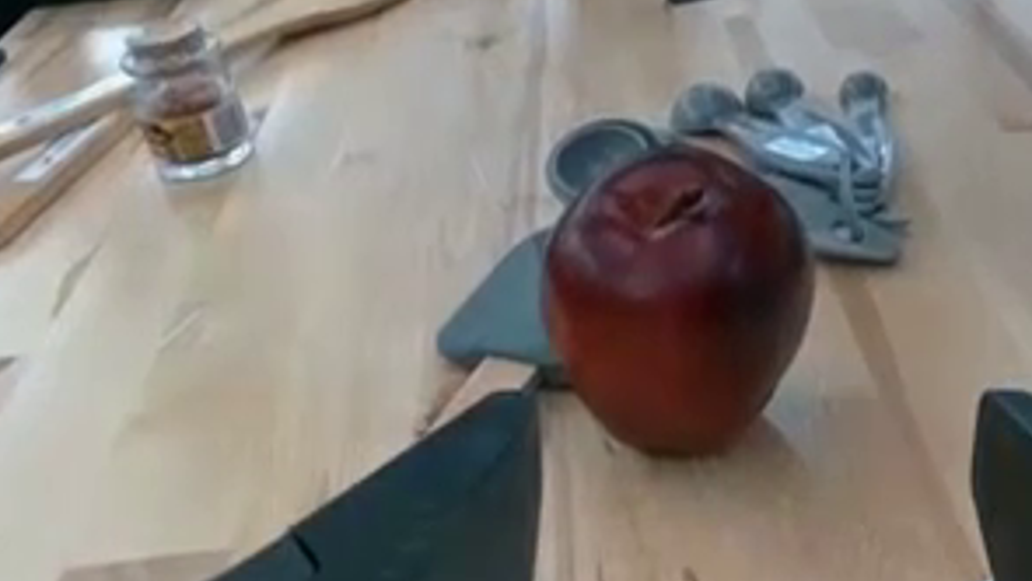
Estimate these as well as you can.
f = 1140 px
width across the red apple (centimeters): 6
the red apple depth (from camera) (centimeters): 26
